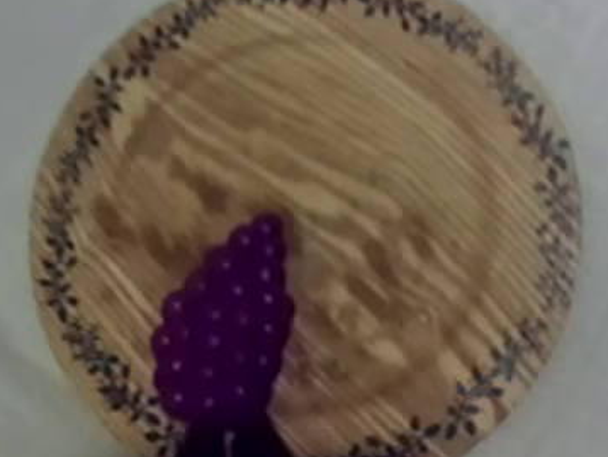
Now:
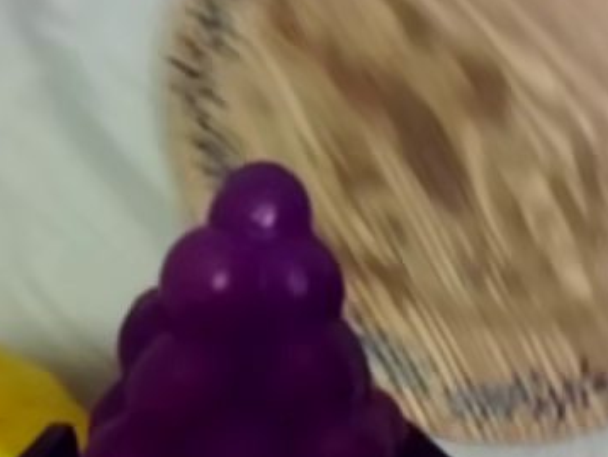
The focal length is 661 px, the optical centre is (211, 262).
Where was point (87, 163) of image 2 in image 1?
[4, 368]
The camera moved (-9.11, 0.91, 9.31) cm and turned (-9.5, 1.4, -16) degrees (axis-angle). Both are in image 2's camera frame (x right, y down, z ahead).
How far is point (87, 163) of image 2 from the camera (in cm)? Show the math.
Same point in image 1: (4, 368)
Lens distortion: too large to triangulate
Estimated depth ≈ 33.2 cm
